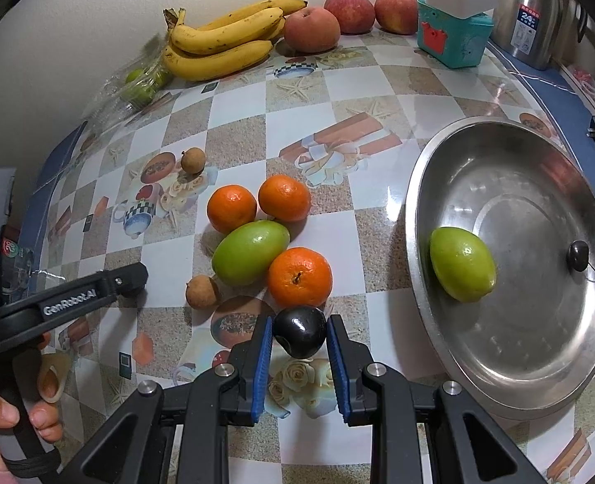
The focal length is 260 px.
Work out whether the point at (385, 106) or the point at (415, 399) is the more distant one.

The point at (385, 106).

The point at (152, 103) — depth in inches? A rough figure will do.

Maybe 12 inches.

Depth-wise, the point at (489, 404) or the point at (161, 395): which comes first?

The point at (161, 395) is closer.

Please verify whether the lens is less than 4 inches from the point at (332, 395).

nope

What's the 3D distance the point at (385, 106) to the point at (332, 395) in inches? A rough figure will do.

Looks like 10 inches.

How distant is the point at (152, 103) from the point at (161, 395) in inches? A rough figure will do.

16 inches or so.

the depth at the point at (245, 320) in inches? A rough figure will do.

Around 7 inches.

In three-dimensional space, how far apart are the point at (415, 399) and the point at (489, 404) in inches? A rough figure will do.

Straight line: 3 inches.

